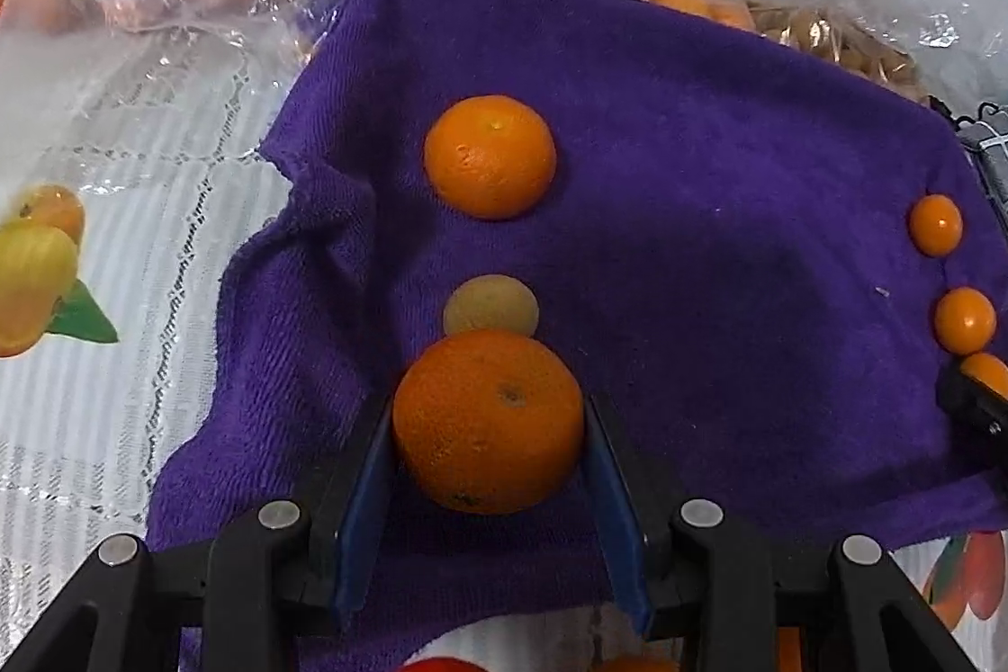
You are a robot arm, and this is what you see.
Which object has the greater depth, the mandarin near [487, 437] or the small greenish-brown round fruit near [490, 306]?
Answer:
the small greenish-brown round fruit
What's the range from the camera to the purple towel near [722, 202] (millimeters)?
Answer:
202 millimeters
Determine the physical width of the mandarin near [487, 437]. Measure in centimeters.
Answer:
3.7 centimeters
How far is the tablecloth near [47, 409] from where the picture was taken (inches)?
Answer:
4.8 inches
